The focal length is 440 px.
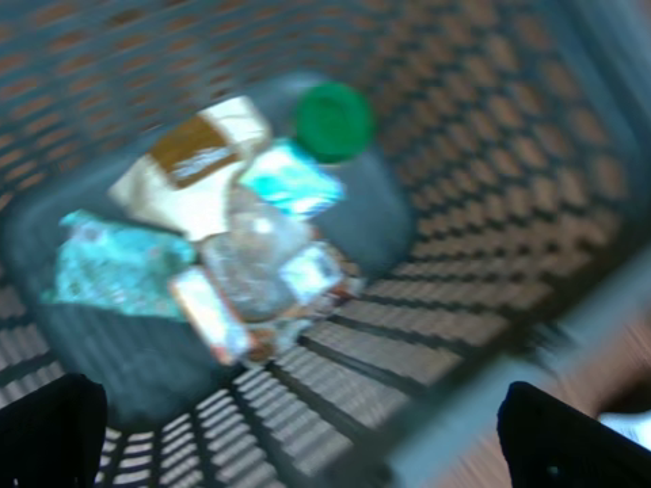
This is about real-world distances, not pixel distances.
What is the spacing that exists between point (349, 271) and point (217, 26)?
237mm

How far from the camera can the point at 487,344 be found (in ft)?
0.746

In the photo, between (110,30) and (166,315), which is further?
(166,315)

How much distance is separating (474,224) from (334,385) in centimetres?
20.2

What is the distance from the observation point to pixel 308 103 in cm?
37.3

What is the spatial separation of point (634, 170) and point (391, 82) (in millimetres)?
215

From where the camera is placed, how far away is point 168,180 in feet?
1.195

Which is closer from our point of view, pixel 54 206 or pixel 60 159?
pixel 60 159

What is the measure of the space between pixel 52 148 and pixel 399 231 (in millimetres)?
326

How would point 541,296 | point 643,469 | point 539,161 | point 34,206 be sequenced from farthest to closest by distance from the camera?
point 34,206 → point 539,161 → point 541,296 → point 643,469

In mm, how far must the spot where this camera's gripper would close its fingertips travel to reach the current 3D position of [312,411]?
169

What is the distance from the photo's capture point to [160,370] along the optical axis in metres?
0.378

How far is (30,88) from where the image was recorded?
26.0cm

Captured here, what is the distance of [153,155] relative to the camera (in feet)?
1.257

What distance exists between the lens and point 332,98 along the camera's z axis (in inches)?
14.98

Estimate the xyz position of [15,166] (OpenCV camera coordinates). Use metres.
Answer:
(-0.232, -0.058, 0.314)

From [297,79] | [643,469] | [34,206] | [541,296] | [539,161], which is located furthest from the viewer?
[297,79]

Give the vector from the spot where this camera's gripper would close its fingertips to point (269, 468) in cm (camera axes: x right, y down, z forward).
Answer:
(-2.1, 7.7, 12.0)

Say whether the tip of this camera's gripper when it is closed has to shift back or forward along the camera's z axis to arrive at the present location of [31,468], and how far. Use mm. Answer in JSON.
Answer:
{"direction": "back", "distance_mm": 21}

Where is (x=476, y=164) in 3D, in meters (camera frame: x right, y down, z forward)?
(0.126, -0.066, 0.377)

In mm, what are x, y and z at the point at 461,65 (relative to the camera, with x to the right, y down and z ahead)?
(106, -139, 349)

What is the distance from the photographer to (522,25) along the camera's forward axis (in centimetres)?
29.9

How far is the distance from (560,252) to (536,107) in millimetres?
105

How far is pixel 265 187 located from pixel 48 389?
0.310m

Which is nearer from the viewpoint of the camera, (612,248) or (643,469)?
(643,469)

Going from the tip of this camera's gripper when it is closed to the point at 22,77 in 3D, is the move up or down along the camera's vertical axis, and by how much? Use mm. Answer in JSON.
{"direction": "up", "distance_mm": 133}

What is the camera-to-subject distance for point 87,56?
26.5 centimetres
